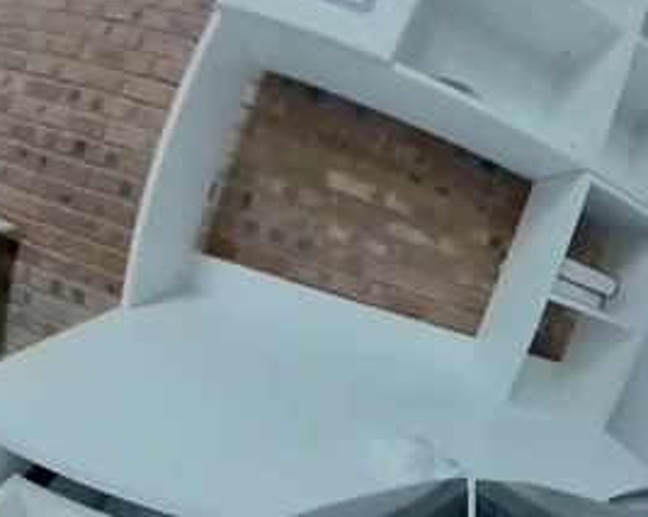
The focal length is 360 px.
Q: Which is nearer to us in this shot, the spot at 188,464 or the spot at 139,321?
A: The spot at 188,464, I think.
Q: What's the distance between the spot at 188,464 and the spot at 379,40?
A: Around 62 cm, point to point.
Q: Is it more than 100 cm from the camera to the spot at 379,40? Yes or no?
A: no
